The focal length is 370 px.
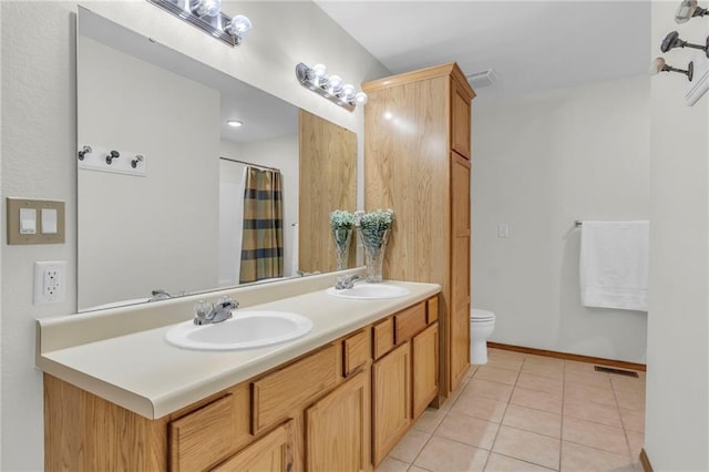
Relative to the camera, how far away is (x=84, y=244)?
113 centimetres

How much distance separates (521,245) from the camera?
3.39 metres

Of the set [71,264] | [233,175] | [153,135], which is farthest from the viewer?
[233,175]

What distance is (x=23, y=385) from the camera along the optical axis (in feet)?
3.26

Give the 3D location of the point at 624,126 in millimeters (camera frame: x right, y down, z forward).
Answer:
(2152, -870, 2986)

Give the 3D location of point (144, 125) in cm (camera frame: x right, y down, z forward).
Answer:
(-72, -38, 128)

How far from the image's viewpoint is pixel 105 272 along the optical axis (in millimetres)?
1187

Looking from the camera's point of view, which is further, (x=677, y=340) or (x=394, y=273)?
(x=394, y=273)

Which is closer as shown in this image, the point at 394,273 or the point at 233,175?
the point at 233,175

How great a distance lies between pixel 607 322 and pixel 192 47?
3.46 meters

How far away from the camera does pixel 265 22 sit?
1.77m

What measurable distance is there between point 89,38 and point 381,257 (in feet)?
5.73

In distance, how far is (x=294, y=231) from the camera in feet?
6.53

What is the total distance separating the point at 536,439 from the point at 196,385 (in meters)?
1.92

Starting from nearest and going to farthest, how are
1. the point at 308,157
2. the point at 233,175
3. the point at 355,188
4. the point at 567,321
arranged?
1. the point at 233,175
2. the point at 308,157
3. the point at 355,188
4. the point at 567,321

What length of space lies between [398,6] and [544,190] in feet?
6.72

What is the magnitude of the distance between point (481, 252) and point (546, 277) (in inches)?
23.5

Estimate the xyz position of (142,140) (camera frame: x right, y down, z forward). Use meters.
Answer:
(-0.72, -0.33, 1.28)

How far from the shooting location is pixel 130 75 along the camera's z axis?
125 cm

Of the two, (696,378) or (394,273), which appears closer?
(696,378)

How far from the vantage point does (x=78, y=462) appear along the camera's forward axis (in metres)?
0.94

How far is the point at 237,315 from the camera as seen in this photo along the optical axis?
1417mm

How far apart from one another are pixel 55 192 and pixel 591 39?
2.98 meters
